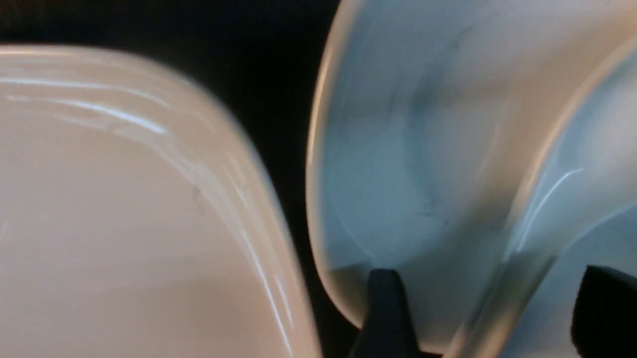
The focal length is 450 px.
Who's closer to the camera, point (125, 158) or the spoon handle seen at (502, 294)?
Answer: point (125, 158)
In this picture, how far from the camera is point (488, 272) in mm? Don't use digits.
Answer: one hundred forty-three millimetres
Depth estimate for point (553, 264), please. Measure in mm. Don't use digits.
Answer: one hundred forty-five millimetres
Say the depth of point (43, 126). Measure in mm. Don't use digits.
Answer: one hundred twenty-one millimetres
